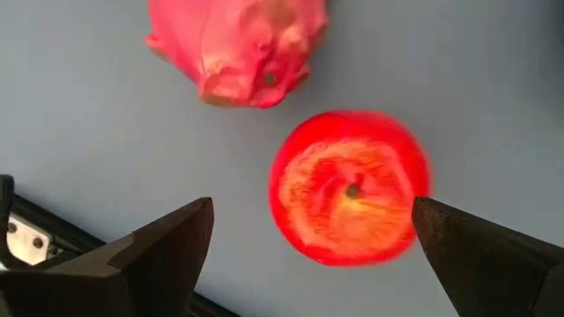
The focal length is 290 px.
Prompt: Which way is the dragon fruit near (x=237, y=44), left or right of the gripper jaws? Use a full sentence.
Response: In this image, the dragon fruit near (x=237, y=44) sits on the gripper's left.

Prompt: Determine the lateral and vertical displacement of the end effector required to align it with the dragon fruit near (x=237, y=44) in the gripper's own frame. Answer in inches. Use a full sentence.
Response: Aligning the claw with the dragon fruit near (x=237, y=44) in the tool frame takes 1.1 inches left and 2.4 inches up.

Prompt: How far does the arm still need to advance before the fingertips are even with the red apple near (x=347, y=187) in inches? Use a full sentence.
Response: Looking down the gripper's axis, the fingertips are behind the red apple near (x=347, y=187) by 0.6 inches.

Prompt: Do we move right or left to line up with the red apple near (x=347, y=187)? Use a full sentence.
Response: With respect to the fingers, the red apple near (x=347, y=187) is located on the right.

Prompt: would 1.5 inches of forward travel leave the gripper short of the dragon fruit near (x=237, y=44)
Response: no

